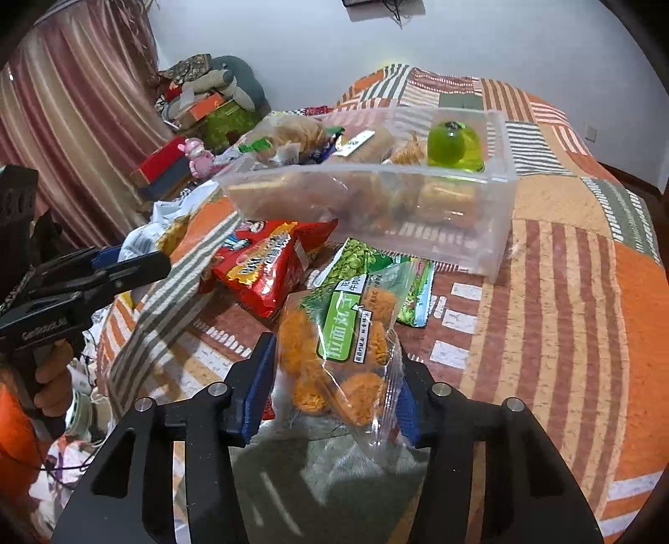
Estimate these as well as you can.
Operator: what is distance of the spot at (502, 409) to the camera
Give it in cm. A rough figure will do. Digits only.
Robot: 6
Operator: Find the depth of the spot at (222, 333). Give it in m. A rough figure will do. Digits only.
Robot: 0.18
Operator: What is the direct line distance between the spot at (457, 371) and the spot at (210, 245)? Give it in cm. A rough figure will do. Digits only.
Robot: 29
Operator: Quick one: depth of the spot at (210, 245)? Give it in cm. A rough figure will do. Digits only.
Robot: 29
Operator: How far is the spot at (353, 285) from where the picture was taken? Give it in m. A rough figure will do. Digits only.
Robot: 0.12
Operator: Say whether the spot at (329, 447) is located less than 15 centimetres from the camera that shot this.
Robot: Yes.
